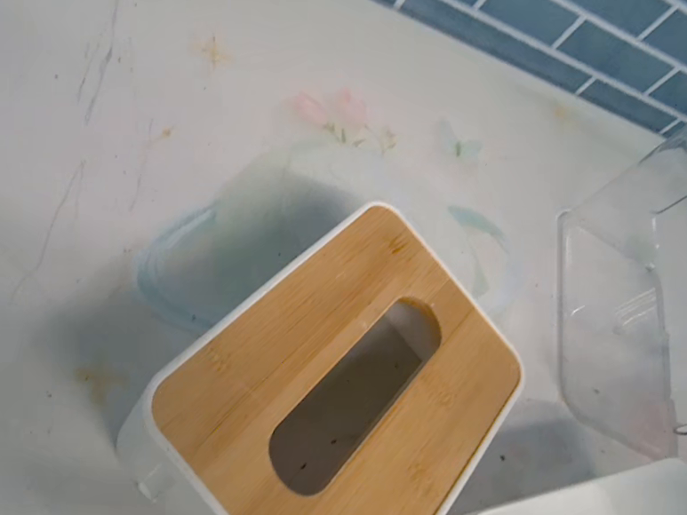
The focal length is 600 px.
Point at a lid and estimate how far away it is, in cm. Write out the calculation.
Position in the image: (286, 393)
Edge pixels: (255, 296), (439, 514)
Span in the image = sqrt((439 - 255)^2 + (514 - 296)^2) = 285 px
Real span ≈ 11.5 cm
Depth = focal length * real span / span in the image = 600 * 11.5 / 285 = 24.2 cm
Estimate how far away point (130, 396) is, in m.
0.274
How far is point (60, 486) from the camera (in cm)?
24.8
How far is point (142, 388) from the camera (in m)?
0.277
